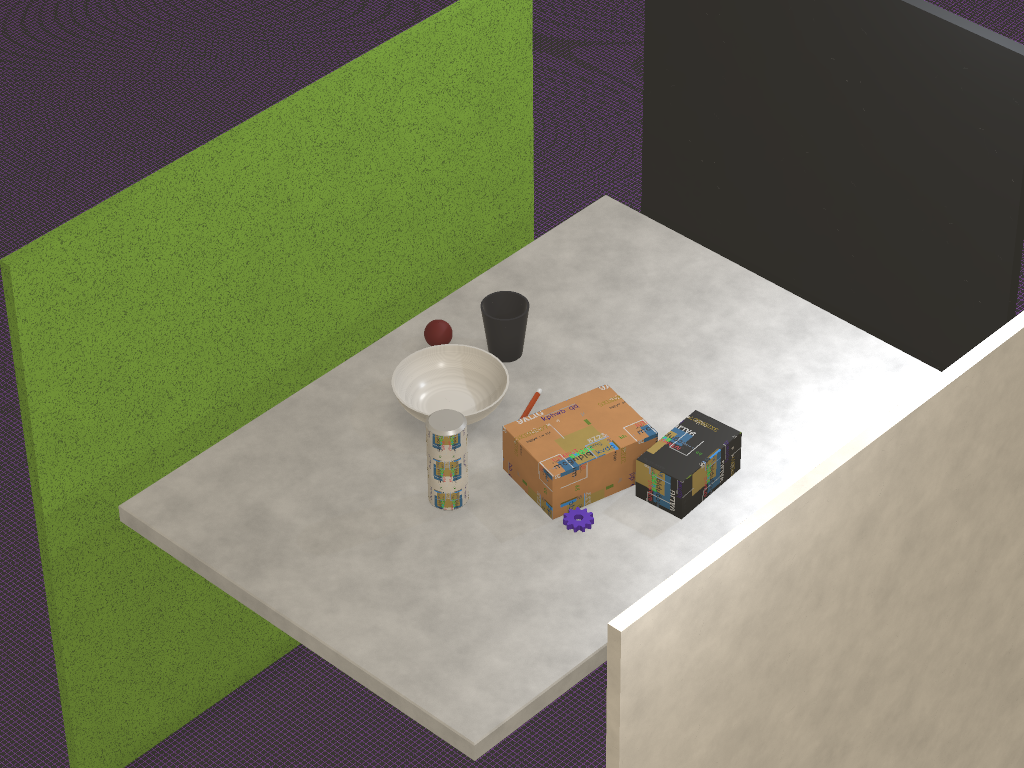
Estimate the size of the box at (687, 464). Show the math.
Physical size ~ 14.8 cm
Edges: (646, 500), (731, 427)
Size in the image = sqrt((731 - 646)**2 + (500 - 427)**2) = 112 px
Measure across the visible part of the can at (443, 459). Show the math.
Physical size ~ 5.1 cm
Edges: (427, 460), (467, 459)
Size in the image = sqrt((467 - 427)**2 + (460 - 459)**2) = 40 px
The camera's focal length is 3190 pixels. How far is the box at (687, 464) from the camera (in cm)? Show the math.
Distance from the camera = focal length * physical size / size in the image = 3190 * 14.8 / 112 = 421.5 cm
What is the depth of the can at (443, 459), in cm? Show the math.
Distance from the camera = focal length * physical size / size in the image = 3190 * 5.1 / 40 = 406.7 cm
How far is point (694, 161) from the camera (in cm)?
466.4
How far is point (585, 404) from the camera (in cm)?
419.4
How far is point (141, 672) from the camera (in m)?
4.622
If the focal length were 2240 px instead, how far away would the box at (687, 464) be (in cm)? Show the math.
Distance from the camera = focal length * physical size / size in the image = 2240 * 14.8 / 112 = 296.0 cm
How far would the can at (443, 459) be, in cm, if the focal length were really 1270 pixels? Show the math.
Distance from the camera = focal length * physical size / size in the image = 1270 * 5.1 / 40 = 161.9 cm
